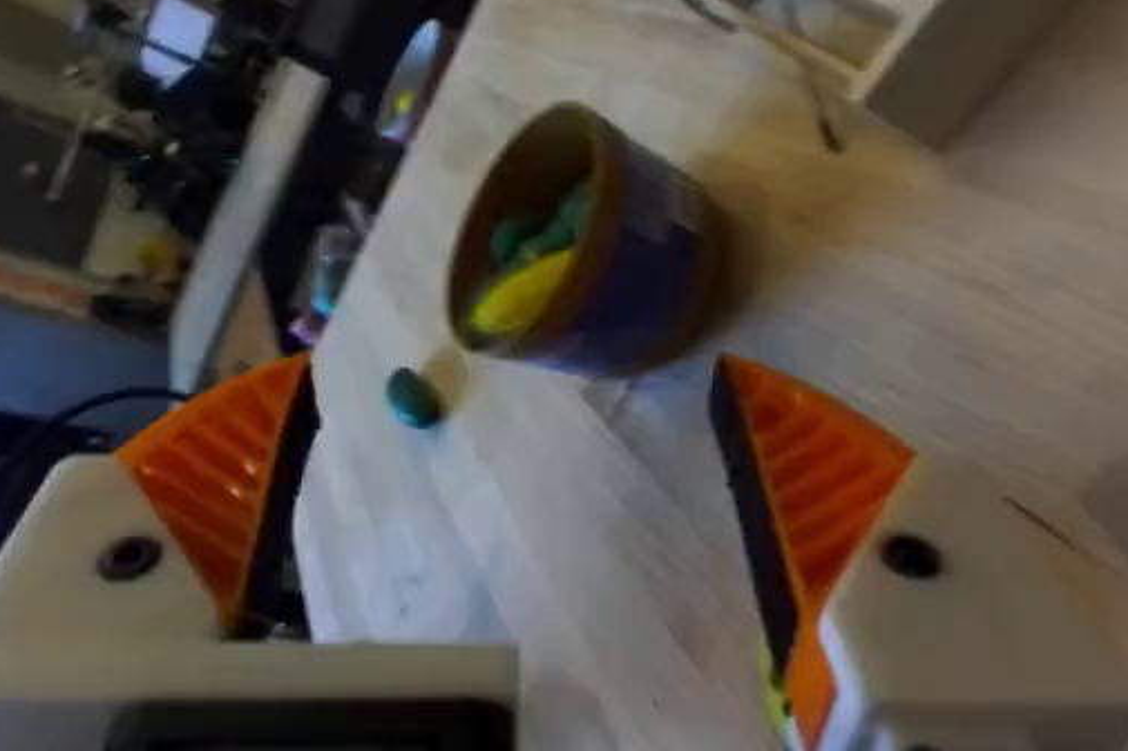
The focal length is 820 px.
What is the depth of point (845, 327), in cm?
34.7
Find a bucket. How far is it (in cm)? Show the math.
Pixel: (619, 318)
Edges: (551, 365), (631, 142)
Span in the image = sqrt((631 - 551)^2 + (365 - 142)^2) = 237 px
Actual span ≈ 11.3 cm
Distance from the camera = focal length * actual span / span in the image = 820 * 11.3 / 237 = 39.1 cm
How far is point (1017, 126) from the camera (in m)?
0.308
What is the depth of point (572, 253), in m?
0.367
